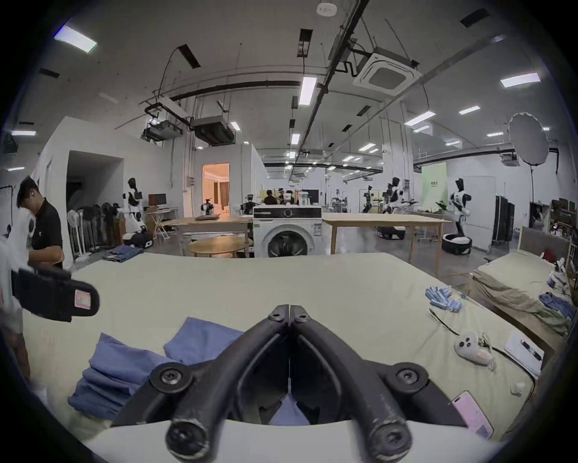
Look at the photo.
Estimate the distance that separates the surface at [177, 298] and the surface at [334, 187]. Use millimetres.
8032 mm
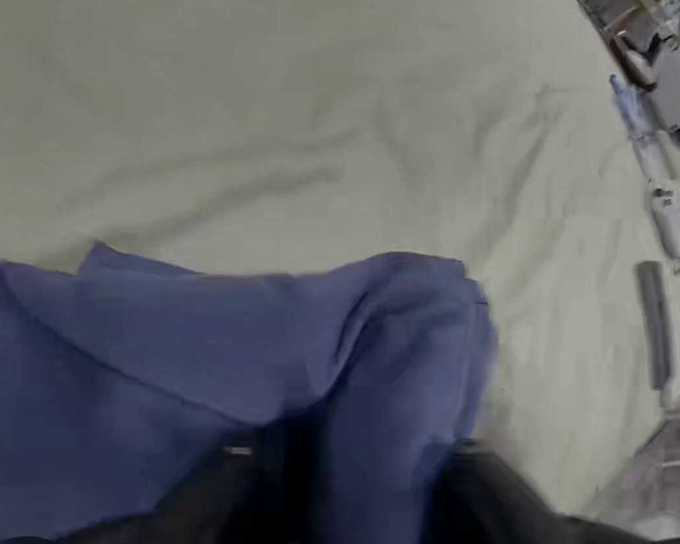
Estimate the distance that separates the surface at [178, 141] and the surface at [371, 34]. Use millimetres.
171 mm
